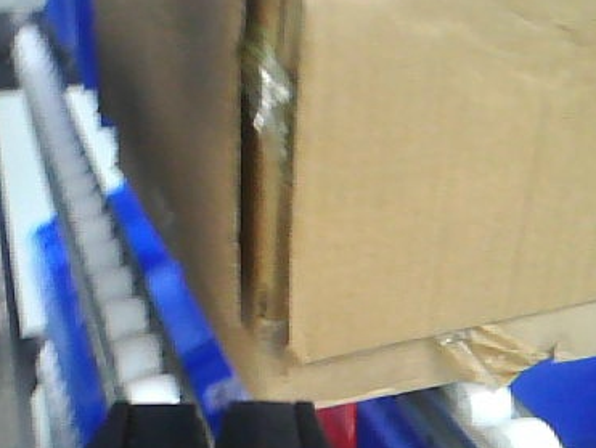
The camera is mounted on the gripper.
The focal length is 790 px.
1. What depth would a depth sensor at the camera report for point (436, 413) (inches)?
15.1
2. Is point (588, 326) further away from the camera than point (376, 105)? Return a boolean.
true
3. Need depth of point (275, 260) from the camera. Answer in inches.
11.8
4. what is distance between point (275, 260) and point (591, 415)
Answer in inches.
31.3
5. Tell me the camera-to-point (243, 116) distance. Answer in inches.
11.6
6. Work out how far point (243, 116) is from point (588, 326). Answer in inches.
7.2
